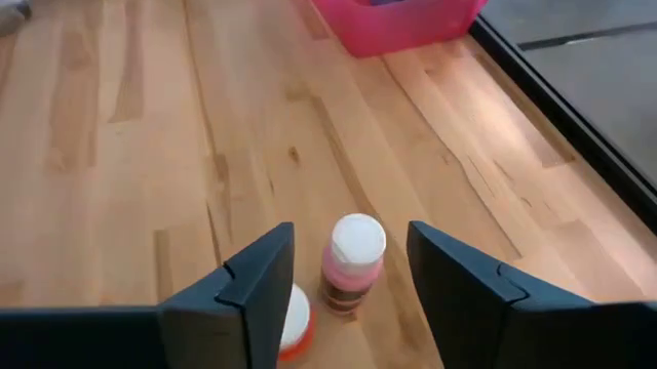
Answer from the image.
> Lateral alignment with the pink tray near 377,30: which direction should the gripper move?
right
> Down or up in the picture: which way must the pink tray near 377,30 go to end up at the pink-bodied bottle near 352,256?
down
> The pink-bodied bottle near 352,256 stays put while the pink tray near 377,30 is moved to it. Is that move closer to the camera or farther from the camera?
closer
